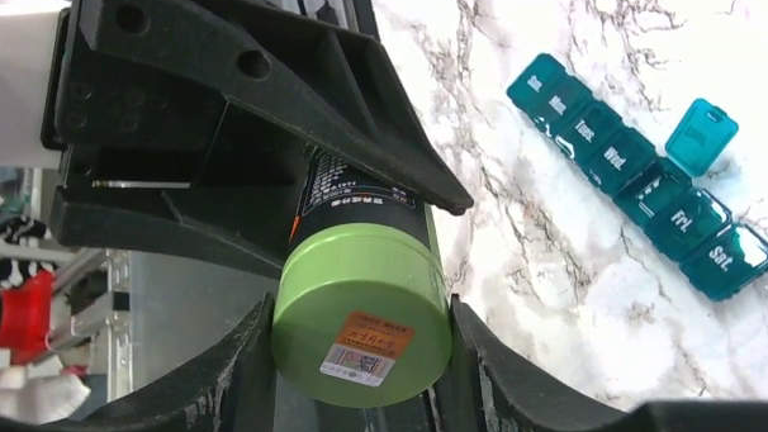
sideways move to the teal pill organiser at pixel 705,131: right 17.8 centimetres
approach-axis distance from the fingertips to the teal pill organiser at pixel 705,131: 13.7 centimetres
